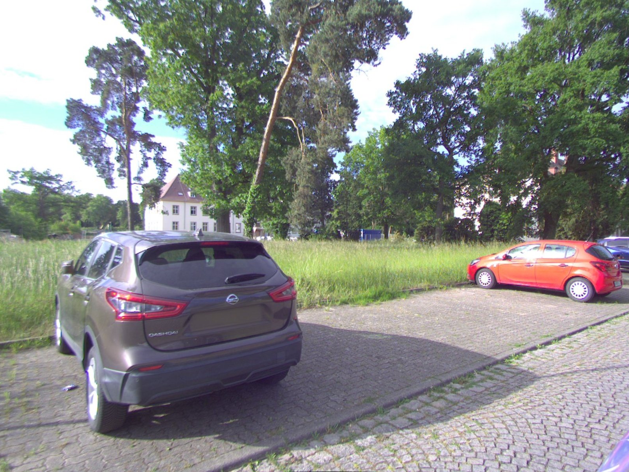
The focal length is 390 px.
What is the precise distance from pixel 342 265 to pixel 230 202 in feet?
69.9

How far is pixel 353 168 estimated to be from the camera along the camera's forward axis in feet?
185

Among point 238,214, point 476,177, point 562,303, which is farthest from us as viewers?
point 238,214

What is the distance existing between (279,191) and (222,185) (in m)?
4.43

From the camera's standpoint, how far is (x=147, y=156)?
145ft

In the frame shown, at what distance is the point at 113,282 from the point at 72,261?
1.99 m

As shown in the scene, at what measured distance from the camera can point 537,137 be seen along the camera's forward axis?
3709cm

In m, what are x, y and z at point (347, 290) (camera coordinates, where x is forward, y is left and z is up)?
(9.43, -0.81, -1.28)

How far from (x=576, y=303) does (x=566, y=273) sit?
92 centimetres

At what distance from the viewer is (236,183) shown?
107ft

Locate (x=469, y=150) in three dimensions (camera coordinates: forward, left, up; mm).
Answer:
(39157, -15864, 8392)

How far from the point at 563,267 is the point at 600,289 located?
924 millimetres

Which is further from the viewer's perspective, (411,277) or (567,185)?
(567,185)

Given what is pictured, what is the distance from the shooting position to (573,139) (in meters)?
32.0

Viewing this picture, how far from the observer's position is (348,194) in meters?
58.4

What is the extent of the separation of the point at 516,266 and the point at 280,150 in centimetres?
2178

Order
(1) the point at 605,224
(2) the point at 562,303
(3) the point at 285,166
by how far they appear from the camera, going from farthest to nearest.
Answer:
(1) the point at 605,224, (3) the point at 285,166, (2) the point at 562,303

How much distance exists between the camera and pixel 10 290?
22.0 feet

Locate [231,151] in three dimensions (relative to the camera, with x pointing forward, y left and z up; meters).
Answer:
(28.09, 5.87, 5.81)

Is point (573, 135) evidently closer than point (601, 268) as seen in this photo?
No

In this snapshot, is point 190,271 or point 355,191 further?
point 355,191

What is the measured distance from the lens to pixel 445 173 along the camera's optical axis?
30008 mm

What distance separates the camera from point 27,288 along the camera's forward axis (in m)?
6.70
